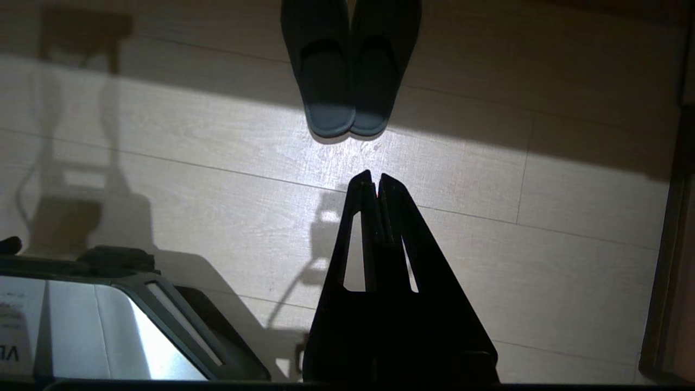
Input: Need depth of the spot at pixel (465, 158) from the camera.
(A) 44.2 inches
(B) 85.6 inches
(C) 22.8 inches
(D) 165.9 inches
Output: (C)
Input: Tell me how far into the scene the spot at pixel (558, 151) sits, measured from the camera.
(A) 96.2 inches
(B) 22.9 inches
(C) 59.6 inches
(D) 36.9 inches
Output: (B)
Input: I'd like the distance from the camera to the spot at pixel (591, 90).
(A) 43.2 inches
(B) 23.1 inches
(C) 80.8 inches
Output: (B)
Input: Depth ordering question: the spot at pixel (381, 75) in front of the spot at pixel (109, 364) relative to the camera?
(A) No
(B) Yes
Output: (A)
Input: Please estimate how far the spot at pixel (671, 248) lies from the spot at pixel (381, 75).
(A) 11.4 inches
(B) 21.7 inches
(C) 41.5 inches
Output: (B)
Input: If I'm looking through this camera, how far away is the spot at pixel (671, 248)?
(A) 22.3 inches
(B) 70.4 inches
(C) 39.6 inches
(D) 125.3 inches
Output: (A)
